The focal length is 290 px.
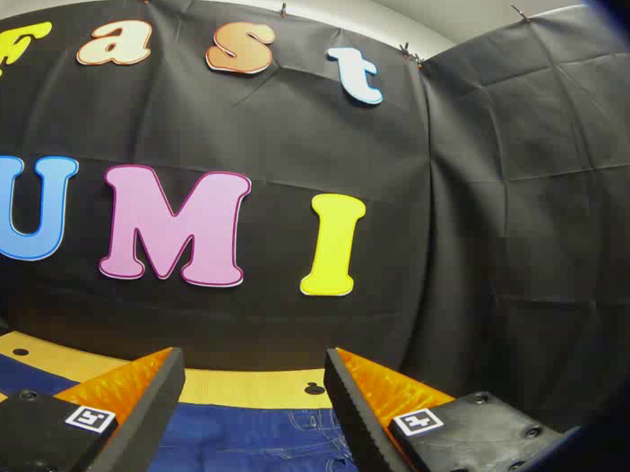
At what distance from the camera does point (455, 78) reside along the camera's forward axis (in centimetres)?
87.6

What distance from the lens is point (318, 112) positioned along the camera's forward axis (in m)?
0.773

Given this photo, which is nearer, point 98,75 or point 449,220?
point 98,75

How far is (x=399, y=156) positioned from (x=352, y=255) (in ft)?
1.319

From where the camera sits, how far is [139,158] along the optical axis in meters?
0.574

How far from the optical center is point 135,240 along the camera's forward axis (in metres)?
0.565

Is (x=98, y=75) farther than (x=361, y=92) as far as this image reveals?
No

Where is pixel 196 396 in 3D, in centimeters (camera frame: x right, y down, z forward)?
(-24.0, 41.9, 51.3)

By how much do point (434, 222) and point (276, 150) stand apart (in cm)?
58.0

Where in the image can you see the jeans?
(252,453)

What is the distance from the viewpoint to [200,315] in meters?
0.635

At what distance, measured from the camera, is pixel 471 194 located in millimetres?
825

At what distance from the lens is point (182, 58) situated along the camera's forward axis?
617 millimetres

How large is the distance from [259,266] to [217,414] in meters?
0.404

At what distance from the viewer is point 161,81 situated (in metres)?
0.589

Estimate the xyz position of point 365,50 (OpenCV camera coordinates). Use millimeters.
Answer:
(254, -835, 928)

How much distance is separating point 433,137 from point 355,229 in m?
0.533
